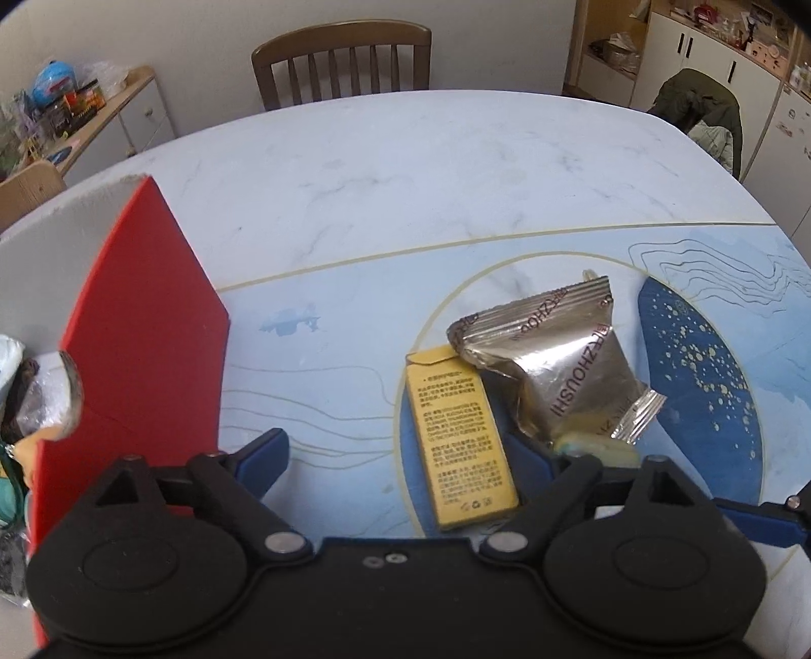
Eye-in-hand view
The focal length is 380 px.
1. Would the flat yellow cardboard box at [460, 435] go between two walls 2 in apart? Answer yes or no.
Yes.
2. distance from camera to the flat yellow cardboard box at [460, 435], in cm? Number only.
14.0
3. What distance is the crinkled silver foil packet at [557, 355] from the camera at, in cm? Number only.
14.4
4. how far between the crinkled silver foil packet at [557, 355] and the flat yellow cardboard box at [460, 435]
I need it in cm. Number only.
5.1
